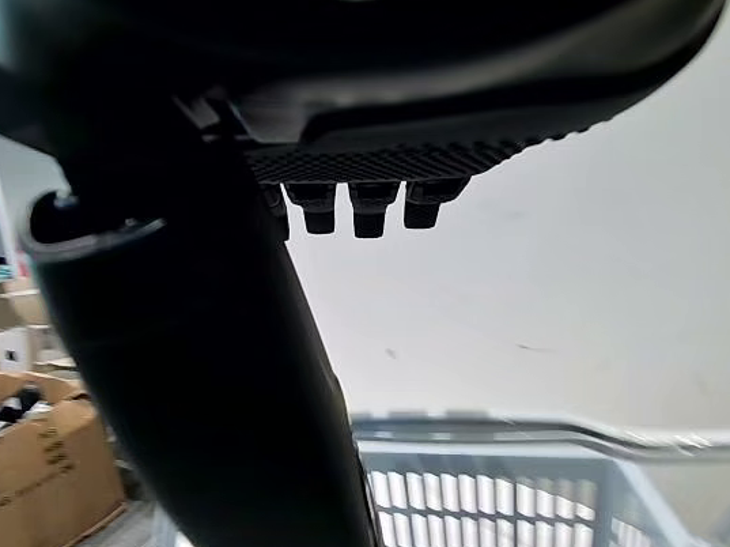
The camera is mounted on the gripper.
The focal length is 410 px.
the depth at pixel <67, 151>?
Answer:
5.1 centimetres
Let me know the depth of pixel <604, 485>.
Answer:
28.8 centimetres
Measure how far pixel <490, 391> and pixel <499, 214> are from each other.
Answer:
25.6 centimetres
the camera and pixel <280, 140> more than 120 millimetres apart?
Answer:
nope
